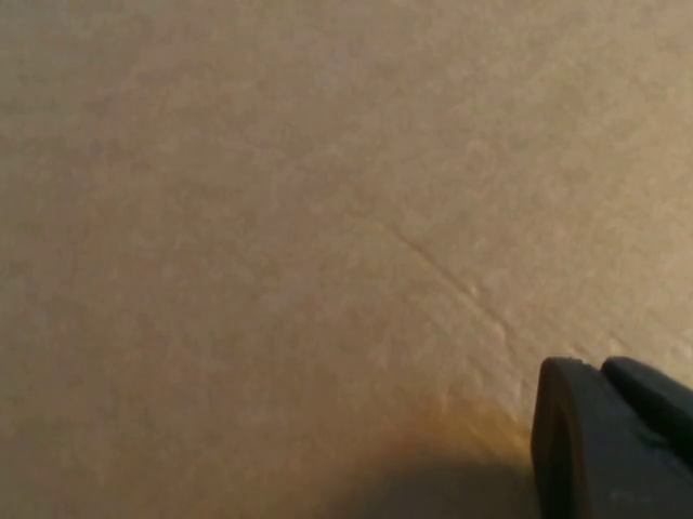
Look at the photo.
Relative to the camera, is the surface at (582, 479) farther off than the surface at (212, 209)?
no
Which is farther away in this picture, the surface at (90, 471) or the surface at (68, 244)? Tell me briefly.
Farther: the surface at (68, 244)
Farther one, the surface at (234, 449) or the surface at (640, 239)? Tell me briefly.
The surface at (640, 239) lies farther out.
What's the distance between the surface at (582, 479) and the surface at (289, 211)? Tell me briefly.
Roughly 9 cm in a straight line.
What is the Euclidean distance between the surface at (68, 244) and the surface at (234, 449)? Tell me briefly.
Just about 6 cm.
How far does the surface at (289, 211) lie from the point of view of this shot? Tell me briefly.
Close to 15 cm.
